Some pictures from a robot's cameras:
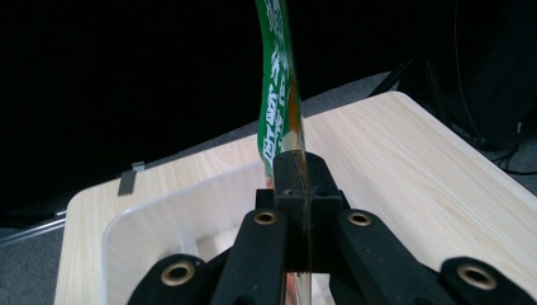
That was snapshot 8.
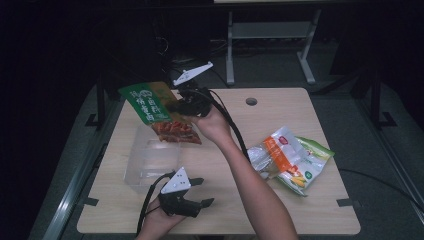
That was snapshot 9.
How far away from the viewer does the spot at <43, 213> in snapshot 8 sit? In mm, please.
roughly 1132 mm
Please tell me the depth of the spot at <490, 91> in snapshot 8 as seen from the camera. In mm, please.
roughly 1108 mm
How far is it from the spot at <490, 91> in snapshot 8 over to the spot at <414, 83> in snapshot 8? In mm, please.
roughly 300 mm
